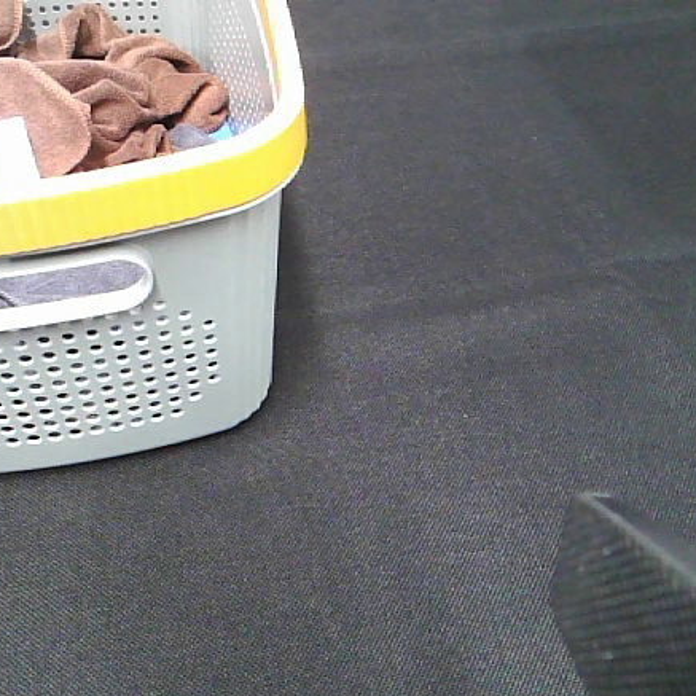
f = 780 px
How far away is the white tag near 2,155 from the hand's fingertips? Use a full sentence.
Answer: The straight-line distance between the gripper tips and the white tag near 2,155 is 13.3 inches.
is the gripper right of the gray cloth near 16,293
Reply YES or NO.
Answer: YES
to reach the brown towel near 51,96 the gripper should move how much each direction in its frame
Use a full sentence.
Answer: Reaching the brown towel near 51,96 means the fingers travel 4.1 inches to the left, 1.9 inches up and 13.8 inches forward.
Report the distance the gray perforated laundry basket near 51,384 lies ahead of the fingertips along the gripper's heading. Use a full sentence.
Answer: The gray perforated laundry basket near 51,384 lies ahead of the gripper tips, along the gripper axis, by 9.2 inches.
Would the hand remain short of the gray cloth near 16,293 following a 7 inches forward move along its axis? Reply YES or NO.
Answer: YES
